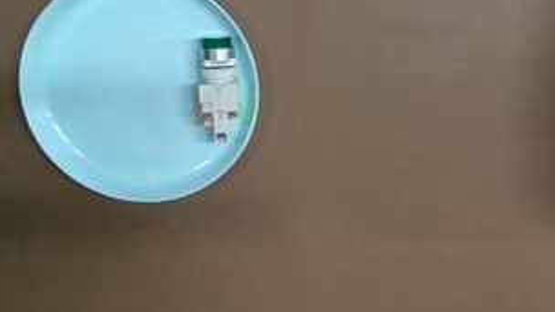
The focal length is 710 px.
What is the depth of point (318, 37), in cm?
57.5
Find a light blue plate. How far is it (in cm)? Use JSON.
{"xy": [108, 77], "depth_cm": 56.6}
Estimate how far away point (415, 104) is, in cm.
59.8
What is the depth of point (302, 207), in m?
0.614
